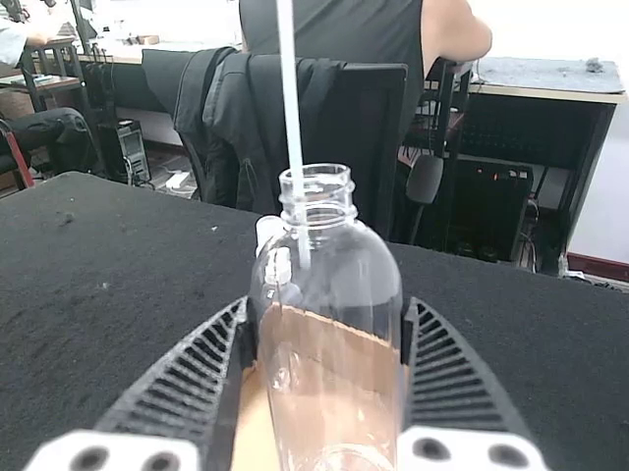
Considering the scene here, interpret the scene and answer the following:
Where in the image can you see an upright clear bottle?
(329, 325)

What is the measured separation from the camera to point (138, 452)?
7.5 cm

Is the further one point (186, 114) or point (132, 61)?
point (132, 61)

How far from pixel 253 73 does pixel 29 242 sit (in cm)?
38.7

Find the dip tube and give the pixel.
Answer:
[292, 129]

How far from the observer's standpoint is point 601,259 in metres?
1.679

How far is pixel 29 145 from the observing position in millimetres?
1976

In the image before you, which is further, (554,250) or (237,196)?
(554,250)

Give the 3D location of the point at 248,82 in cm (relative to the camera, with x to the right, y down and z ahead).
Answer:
(-9.3, -22.7, 68.6)

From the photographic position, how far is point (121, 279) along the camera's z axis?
44.9 centimetres

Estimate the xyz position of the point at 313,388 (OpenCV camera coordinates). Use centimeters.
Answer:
(0.1, 4.3, 12.2)

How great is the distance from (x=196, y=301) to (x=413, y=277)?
21.1 cm

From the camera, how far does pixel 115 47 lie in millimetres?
2352

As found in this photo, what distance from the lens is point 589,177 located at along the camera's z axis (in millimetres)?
1595

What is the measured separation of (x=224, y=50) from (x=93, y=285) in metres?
0.430

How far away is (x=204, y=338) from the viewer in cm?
11.1

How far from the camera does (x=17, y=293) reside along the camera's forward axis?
0.433 m

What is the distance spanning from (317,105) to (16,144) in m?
1.733

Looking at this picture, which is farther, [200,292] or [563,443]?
[200,292]
